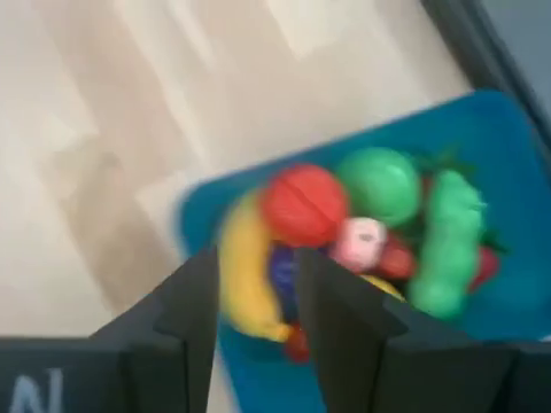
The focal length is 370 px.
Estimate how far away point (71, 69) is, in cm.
25.6
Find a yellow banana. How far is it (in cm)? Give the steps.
Location: (250, 304)
Endpoints: (232, 206), (259, 338)
Span in the image = sqrt((259 - 232)**2 + (338 - 206)**2) = 135 px
Physical span ~ 7.8 cm
Distance = focal length * physical span / span in the image = 370 * 7.8 / 135 = 21.4 cm
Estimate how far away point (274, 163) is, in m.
0.187
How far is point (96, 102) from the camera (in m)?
0.253
